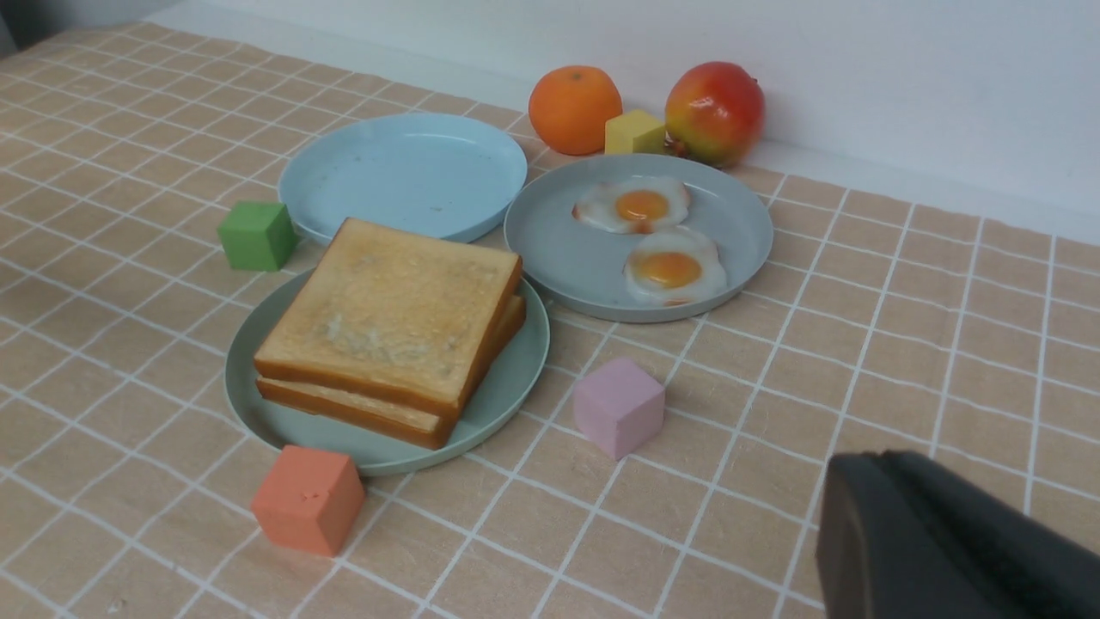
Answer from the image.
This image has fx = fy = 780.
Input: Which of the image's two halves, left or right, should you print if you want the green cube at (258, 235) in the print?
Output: left
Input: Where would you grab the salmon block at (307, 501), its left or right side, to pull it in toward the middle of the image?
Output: right
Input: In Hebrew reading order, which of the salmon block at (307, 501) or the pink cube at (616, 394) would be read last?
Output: the salmon block
